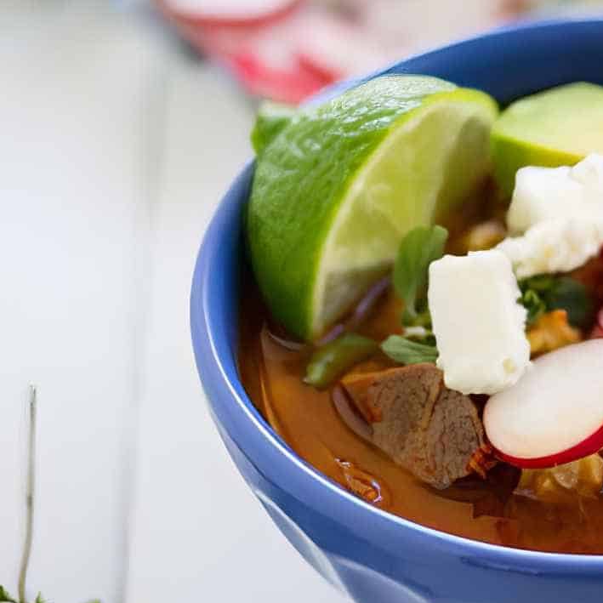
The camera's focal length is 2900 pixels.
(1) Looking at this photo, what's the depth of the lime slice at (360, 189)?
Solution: 46.0 centimetres
